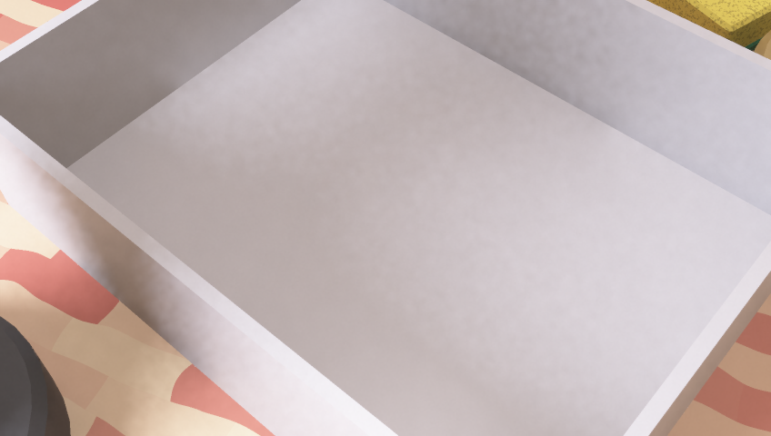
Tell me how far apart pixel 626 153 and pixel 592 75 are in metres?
0.04

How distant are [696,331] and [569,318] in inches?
1.91

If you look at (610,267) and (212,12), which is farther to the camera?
(212,12)

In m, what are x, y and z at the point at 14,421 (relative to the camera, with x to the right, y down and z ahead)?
(-0.121, 0.067, 0.299)

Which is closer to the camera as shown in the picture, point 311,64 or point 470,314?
point 470,314

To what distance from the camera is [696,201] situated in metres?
0.39

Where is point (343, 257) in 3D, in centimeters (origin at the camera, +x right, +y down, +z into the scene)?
(-1.7, 1.6, 37.5)

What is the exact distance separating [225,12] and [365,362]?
188 millimetres

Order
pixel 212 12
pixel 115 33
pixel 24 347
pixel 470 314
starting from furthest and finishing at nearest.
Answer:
pixel 212 12, pixel 115 33, pixel 470 314, pixel 24 347

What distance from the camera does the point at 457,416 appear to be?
1.088 ft

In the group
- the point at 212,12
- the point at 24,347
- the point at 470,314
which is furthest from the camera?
the point at 212,12

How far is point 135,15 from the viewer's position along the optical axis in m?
0.39

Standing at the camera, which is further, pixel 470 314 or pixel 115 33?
pixel 115 33

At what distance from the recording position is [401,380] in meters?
0.34

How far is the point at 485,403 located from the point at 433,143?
0.423ft

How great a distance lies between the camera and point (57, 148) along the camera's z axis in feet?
1.30

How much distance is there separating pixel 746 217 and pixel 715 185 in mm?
20

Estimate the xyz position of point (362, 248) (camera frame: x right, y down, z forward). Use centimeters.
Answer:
(-1.0, 1.3, 37.8)

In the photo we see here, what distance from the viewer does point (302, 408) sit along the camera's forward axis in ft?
0.93

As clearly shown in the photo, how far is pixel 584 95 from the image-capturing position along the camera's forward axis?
41.6 centimetres

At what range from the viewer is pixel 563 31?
399mm

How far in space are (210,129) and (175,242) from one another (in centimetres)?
6.4

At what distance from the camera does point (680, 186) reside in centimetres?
39.5
